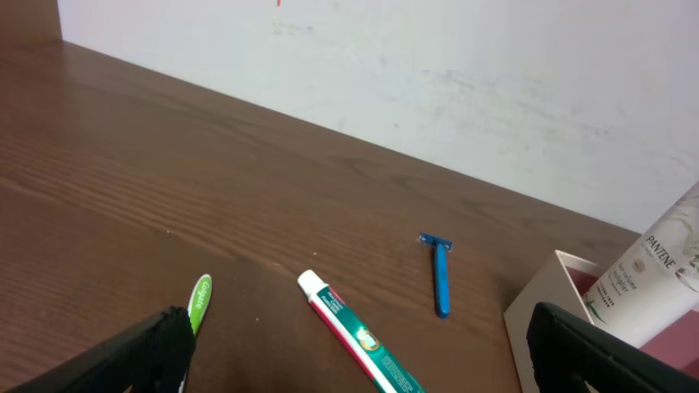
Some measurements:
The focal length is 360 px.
**Which lies at a shorter distance from the camera: the surface at <229, 76> or the surface at <43, 254>? Return JSON.**
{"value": "surface at <43, 254>"}

**What depth does the camera see the surface at <99, 42> at? (in inches) Return JSON.**
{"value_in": 23.3}

**Distance from the surface at <99, 42> to the surface at <43, 254>? (in inches) Return JSON.**
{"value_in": 19.2}

**Distance of the surface at <227, 131> from the lens? (in inches) Return JSON.**
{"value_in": 19.8}

**Which is the far one, the surface at <544, 258> or the surface at <211, 300>? Return JSON.**
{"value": "surface at <544, 258>"}

**how far is it the surface at <229, 76> to the surface at <227, 131>
(in inches) Return JSON.**
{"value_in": 5.7}

**How far is it from the surface at <602, 81> over to the surface at <211, 300>? (in inches) Return JSON.**
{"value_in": 23.3}

